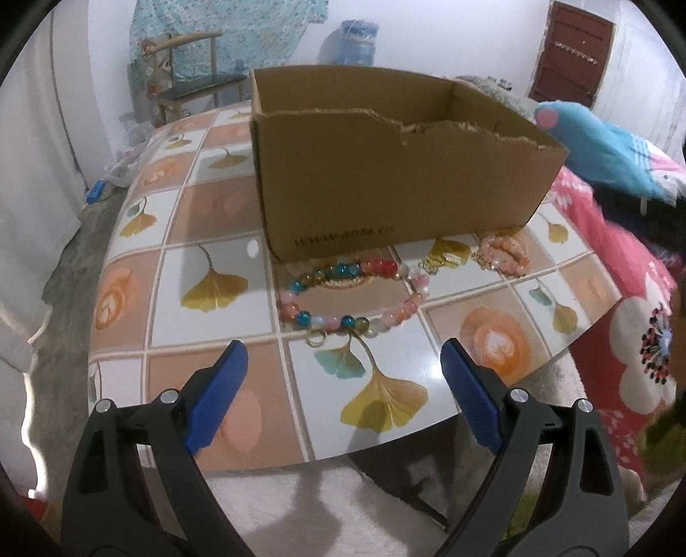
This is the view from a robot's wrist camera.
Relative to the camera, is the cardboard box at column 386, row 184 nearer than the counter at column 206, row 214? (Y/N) Y
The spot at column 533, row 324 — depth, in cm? 17.8 cm
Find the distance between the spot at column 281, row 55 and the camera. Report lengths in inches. 49.9 in
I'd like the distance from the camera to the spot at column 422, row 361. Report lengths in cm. 15.6 cm
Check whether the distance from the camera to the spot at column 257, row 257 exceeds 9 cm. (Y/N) Y
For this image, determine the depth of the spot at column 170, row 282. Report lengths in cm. 17.3 cm
